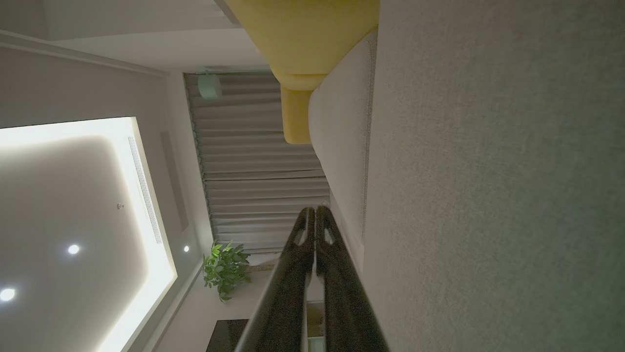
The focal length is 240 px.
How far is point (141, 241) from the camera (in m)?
2.901
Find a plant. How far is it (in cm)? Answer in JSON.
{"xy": [224, 267], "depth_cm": 343.0}
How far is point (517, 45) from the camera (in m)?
0.121
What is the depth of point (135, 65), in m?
2.608
